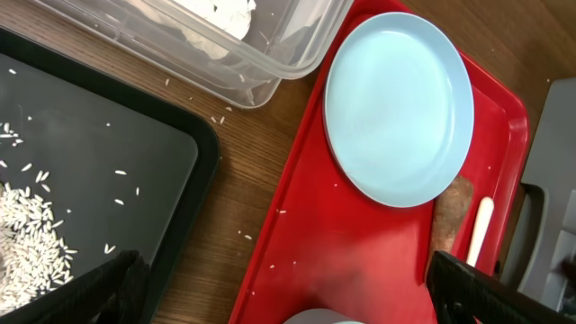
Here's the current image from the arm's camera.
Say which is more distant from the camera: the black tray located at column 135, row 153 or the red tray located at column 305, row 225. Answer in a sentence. Between the black tray located at column 135, row 153 and the red tray located at column 305, row 225, the one lying at greater depth is the red tray.
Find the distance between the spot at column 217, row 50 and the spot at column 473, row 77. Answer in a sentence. The 3D distance between the spot at column 217, row 50 and the spot at column 473, row 77 comes to 29.4 cm.
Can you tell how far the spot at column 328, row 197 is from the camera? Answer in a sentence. The spot at column 328, row 197 lies at roughly 27.2 cm from the camera.
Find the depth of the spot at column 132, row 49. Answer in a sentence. The spot at column 132, row 49 has a depth from the camera of 20.5 cm.
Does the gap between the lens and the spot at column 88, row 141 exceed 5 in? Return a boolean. True
